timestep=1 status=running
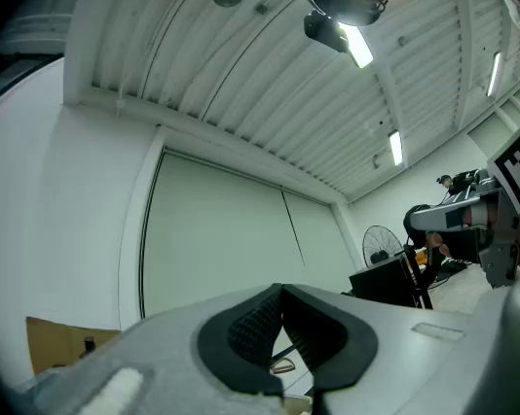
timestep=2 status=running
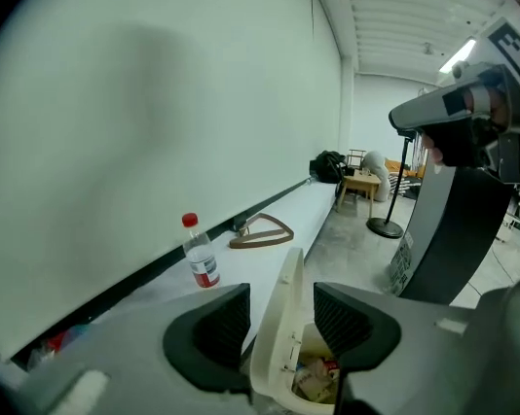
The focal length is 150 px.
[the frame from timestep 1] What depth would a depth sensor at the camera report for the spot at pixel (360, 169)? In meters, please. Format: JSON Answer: {"answer_m": 2.75}
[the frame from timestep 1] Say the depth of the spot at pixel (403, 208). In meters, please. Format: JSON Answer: {"answer_m": 2.65}
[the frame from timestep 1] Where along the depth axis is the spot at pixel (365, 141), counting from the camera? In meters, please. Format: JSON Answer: {"answer_m": 2.06}
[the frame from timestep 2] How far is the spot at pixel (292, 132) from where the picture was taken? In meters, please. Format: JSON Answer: {"answer_m": 0.82}
